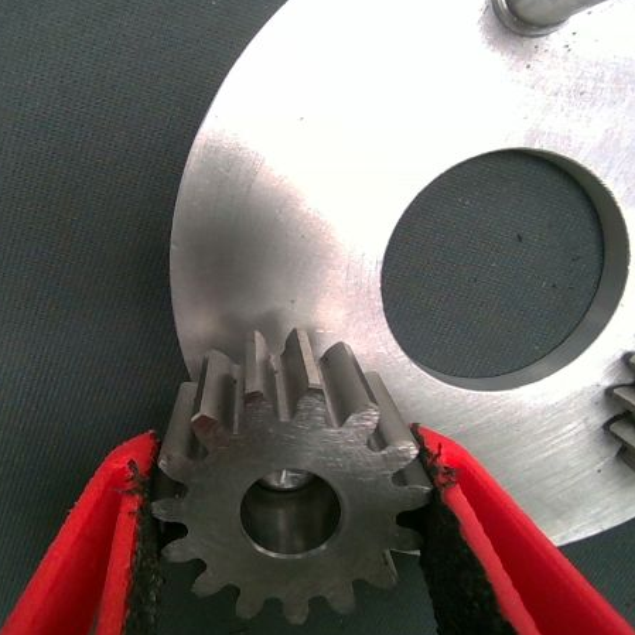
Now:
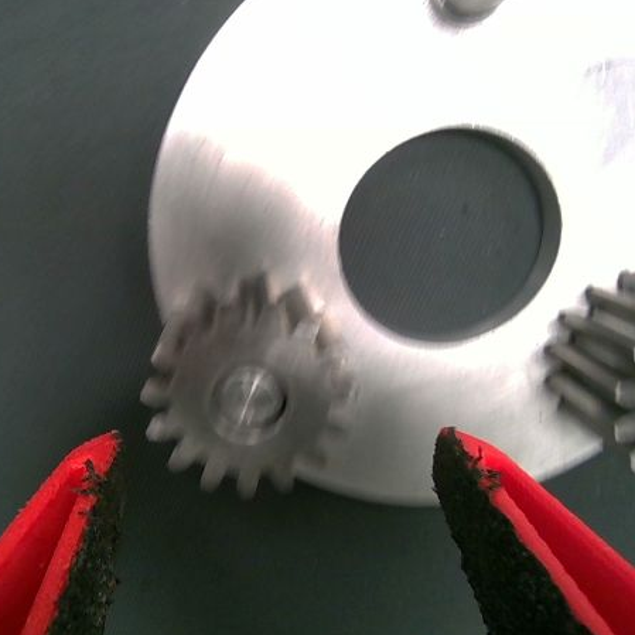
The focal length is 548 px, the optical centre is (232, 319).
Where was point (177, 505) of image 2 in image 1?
hidden
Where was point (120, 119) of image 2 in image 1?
[137, 137]
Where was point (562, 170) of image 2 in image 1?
[632, 197]
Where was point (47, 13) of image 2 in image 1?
[55, 18]
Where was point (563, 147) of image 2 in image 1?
[634, 171]
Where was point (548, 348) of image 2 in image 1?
[609, 390]
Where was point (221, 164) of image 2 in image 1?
[250, 191]
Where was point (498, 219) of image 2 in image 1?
[556, 249]
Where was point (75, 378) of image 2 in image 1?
[84, 421]
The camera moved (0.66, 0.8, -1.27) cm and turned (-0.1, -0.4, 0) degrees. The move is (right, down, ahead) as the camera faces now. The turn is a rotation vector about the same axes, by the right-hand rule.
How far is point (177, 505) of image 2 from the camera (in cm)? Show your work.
Match in image 1: hidden, so can't triangulate
Depth by eye ≈ 14.7 cm
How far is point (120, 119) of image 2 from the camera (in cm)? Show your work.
Match in image 1: (137, 137)
Lens distortion: small
With the camera's turn undone = (137, 137) rotated by (0.1, 0.4, 0) degrees = (141, 136)
Shift in x = 141 - 120 = 21 px
Pixels from centre = 141 - 232 = -91 px
Depth = (focal length × move right - pixels from centre × move ahead) / shift = (548 × 0.66 - (-91) × (-1.27)) / 21 = (361.68 - 115.57) / 21 = 246.11 / 21 = 11.7 cm
